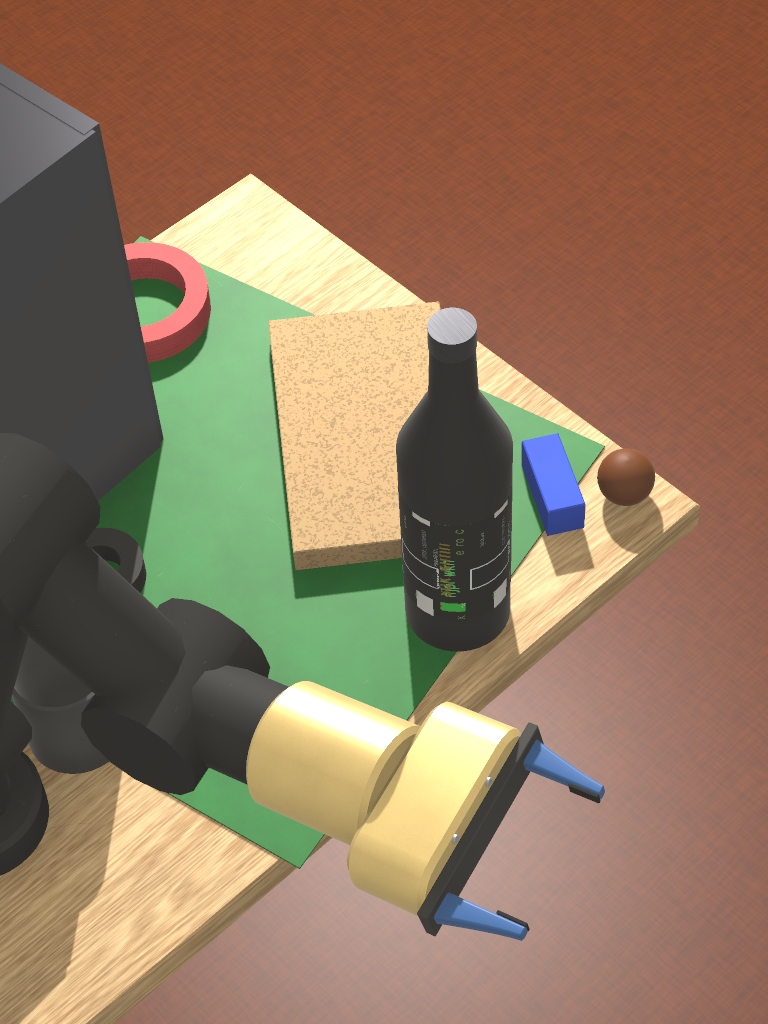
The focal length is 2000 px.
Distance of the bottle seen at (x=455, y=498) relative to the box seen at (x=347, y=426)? The estimated distance from the bottle seen at (x=455, y=498) to the box seen at (x=347, y=426) is 0.26 m.
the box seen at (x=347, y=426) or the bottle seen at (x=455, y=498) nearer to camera Looking at the box seen at (x=347, y=426) and the bottle seen at (x=455, y=498), the camera sits closer to the bottle.
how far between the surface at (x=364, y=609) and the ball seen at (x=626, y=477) The actual distance between the surface at (x=364, y=609) and the ball seen at (x=626, y=477) is close to 0.21 m.
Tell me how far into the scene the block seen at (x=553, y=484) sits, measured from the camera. Relative to the camera, the block seen at (x=553, y=484) sits at a depth of 1.47 m.
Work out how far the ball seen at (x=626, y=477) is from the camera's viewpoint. The distance between the lens and the ball seen at (x=626, y=477) is 1.46 m.
